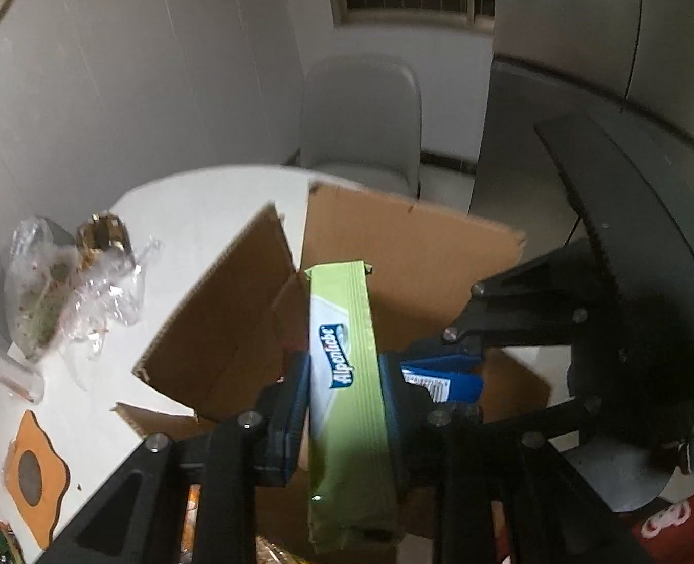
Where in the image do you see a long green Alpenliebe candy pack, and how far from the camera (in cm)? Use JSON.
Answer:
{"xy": [348, 387], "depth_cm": 10.0}

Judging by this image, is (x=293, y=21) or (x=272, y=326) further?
(x=293, y=21)

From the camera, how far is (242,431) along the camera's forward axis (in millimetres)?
70

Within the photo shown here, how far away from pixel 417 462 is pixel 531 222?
116.5 cm

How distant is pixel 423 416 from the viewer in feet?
0.26

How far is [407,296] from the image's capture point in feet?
0.68

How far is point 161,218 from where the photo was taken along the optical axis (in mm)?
504

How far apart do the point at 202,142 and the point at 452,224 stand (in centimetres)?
135.2

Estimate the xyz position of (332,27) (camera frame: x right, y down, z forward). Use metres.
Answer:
(-0.073, -1.387, 1.290)

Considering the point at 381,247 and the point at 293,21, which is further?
the point at 293,21

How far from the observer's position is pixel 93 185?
782 millimetres

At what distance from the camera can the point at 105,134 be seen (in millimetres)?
750

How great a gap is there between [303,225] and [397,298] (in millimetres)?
262

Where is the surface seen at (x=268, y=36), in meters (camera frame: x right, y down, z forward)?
(-0.402, -1.270, 1.216)

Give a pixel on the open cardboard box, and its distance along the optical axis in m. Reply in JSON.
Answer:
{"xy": [411, 244], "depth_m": 0.195}

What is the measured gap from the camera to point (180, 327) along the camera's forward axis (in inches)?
5.99

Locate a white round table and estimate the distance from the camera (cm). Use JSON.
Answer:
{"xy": [202, 198], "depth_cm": 51.8}

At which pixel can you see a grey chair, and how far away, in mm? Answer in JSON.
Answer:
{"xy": [360, 116], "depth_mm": 899}

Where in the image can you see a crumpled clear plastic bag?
(64, 290)

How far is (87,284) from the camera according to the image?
0.37 metres

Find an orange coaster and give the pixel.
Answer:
(36,469)

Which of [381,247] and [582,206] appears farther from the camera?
[381,247]

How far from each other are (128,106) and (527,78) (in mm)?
1292
